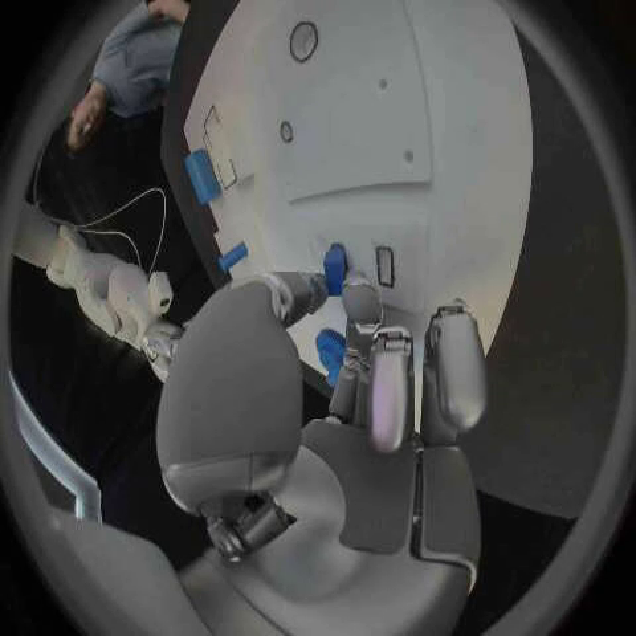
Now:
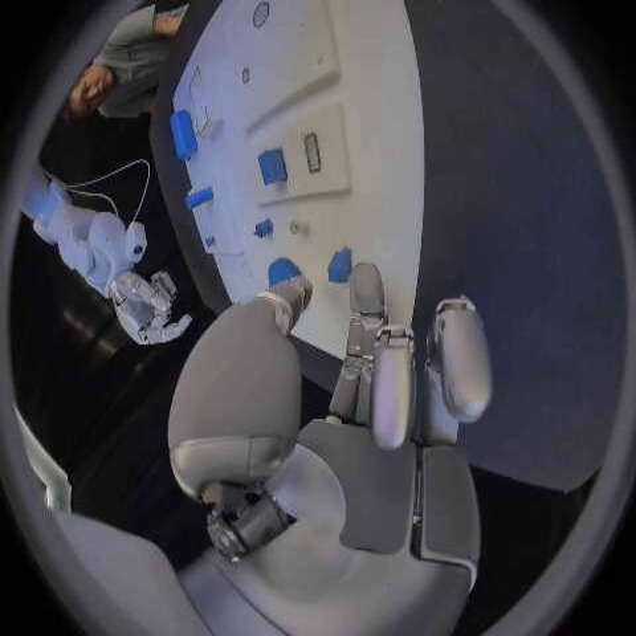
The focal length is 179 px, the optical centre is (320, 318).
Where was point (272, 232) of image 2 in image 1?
[323, 306]
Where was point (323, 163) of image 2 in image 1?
[398, 282]
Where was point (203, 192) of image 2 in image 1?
[236, 250]
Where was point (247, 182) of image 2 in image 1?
[293, 254]
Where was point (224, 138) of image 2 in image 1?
[258, 196]
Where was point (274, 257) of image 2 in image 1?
[324, 327]
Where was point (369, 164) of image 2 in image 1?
[447, 295]
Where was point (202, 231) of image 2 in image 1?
[234, 275]
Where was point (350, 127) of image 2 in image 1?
[434, 251]
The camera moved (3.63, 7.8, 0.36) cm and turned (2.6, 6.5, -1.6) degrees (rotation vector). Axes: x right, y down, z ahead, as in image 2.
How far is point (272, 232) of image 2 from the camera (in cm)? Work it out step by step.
Same point in image 1: (323, 306)
Lens distortion: too large to triangulate
Depth by eye ≈ 19.3 cm
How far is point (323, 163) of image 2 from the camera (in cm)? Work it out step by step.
Same point in image 1: (398, 282)
Lens distortion: too large to triangulate
Depth by eye ≈ 11.3 cm
